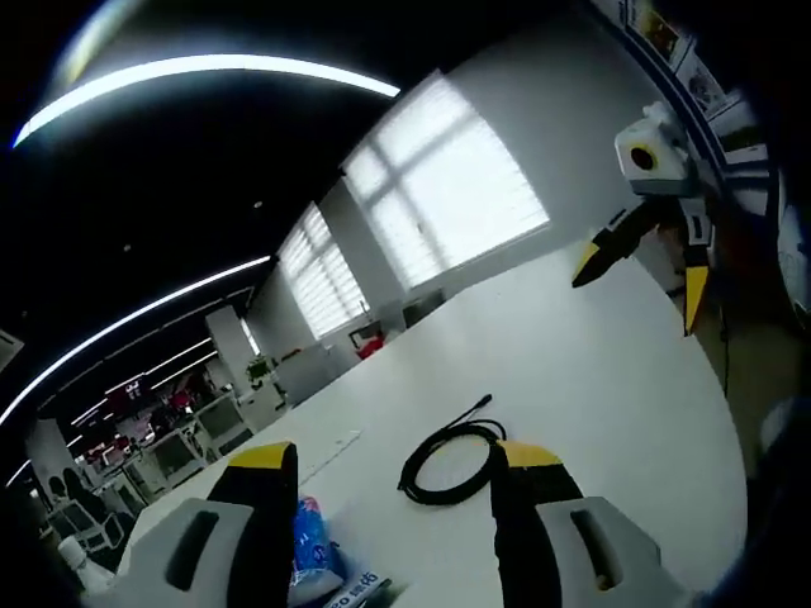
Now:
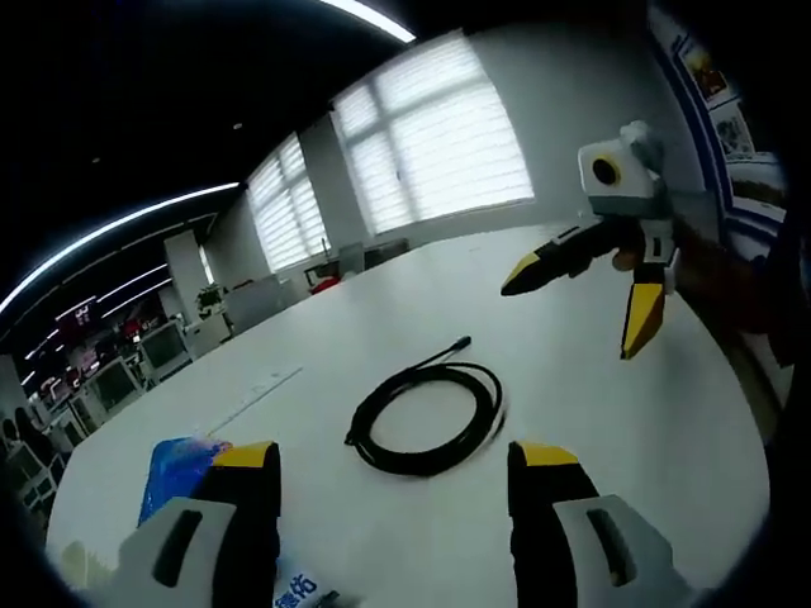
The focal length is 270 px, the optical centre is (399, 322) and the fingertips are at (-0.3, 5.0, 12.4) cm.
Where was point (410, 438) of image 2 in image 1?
[444, 480]
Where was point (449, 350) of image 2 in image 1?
[473, 408]
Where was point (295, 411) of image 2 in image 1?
[358, 469]
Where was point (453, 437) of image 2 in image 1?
[473, 475]
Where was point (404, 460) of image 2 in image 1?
[440, 495]
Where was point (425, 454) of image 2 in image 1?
[454, 489]
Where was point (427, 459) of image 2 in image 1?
[456, 492]
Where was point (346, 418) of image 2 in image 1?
[397, 472]
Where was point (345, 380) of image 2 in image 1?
[396, 439]
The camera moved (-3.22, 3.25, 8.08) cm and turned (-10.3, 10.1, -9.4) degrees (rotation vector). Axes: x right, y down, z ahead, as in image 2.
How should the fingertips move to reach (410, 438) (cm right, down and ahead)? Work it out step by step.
Match in image 1: (444, 480)
Lens distortion: too large to triangulate
Depth by eye: about 20.7 cm
Right of the camera: about 1.0 cm
Down from the camera: about 9.6 cm
From the fingertips = (right, down, depth) - fingertips = (1.0, 9.6, 20.7) - (-0.3, 5.0, 12.4) = (1.3, 4.6, 8.3) cm
If I closed now, would that point be between the fingertips? no
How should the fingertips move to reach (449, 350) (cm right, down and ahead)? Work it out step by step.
Match in image 1: (473, 408)
Lens distortion: too large to triangulate
Depth by eye: about 31.8 cm
Right of the camera: about 6.0 cm
Down from the camera: about 3.4 cm
From the fingertips = (right, down, depth) - fingertips = (6.0, 3.4, 31.8) - (-0.3, 5.0, 12.4) = (6.3, -1.6, 19.4) cm
If I closed now, would that point be between the fingertips? no
